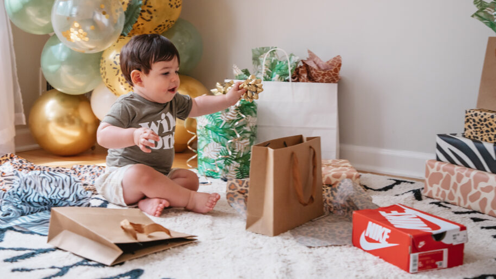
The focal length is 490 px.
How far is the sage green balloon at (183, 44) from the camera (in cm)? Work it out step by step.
Endpoints: (176, 21), (196, 65)
Actual size ≈ 24.2 cm
Apparent size = √((196 - 176)² + (65 - 21)²) = 48 px
Depth = focal length · actual size / apparent size = 490 · 24.2 / 48 = 247.0 cm
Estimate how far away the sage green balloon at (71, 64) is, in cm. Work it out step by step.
Endpoints: (40, 63), (100, 63)
Actual size ≈ 27.5 cm
Apparent size = 100 - 40 = 60 px
Depth = focal length · actual size / apparent size = 490 · 27.5 / 60 = 224.6 cm
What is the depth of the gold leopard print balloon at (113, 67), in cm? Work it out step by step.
Endpoints: (119, 37), (120, 95)
Actual size ≈ 25.6 cm
Apparent size = √((120 - 119)² + (95 - 37)²) = 58 px
Depth = focal length · actual size / apparent size = 490 · 25.6 / 58 = 216.3 cm
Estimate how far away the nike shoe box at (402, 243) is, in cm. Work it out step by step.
Endpoints: (352, 220), (463, 258)
Actual size ≈ 26.9 cm
Apparent size = √((463 - 352)² + (258 - 220)²) = 117 px
Depth = focal length · actual size / apparent size = 490 · 26.9 / 117 = 112.7 cm
